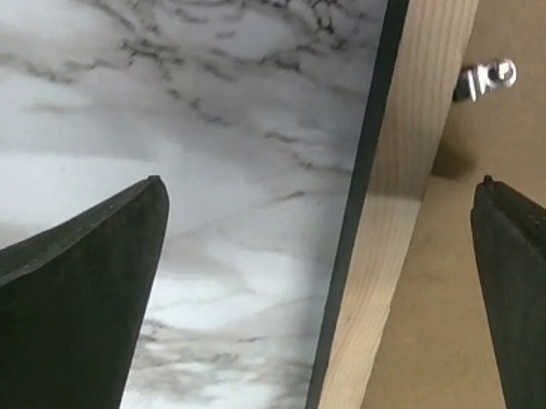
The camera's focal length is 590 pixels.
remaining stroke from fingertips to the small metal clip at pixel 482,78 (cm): 2.5
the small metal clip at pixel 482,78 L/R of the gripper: right
